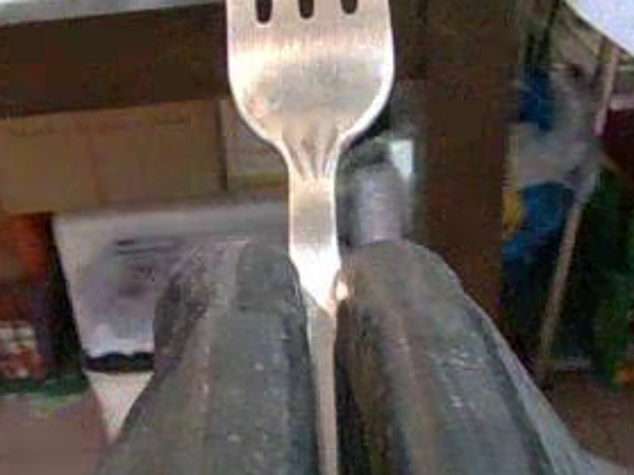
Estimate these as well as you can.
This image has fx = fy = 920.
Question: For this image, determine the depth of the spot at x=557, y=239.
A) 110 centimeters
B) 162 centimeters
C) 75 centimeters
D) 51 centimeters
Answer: A) 110 centimeters

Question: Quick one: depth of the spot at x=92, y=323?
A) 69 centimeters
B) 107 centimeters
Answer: B) 107 centimeters

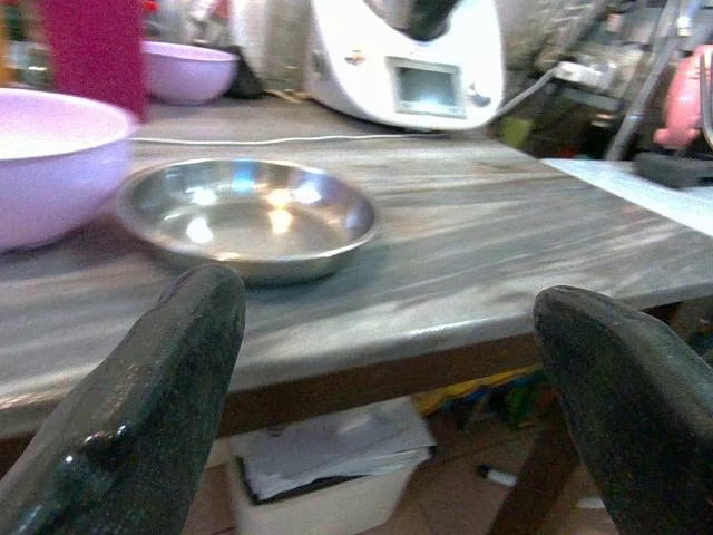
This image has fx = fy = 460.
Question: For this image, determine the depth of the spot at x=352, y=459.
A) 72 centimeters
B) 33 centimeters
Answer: A) 72 centimeters

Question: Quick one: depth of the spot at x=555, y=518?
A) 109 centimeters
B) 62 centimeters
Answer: B) 62 centimeters

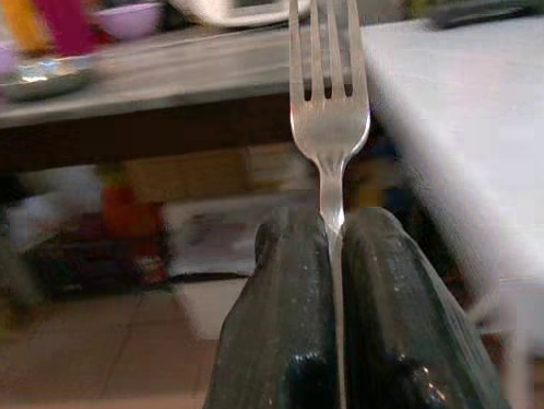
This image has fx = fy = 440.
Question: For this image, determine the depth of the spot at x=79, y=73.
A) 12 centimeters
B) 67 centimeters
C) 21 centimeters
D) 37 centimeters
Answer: B) 67 centimeters

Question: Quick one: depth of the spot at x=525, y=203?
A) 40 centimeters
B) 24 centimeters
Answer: B) 24 centimeters

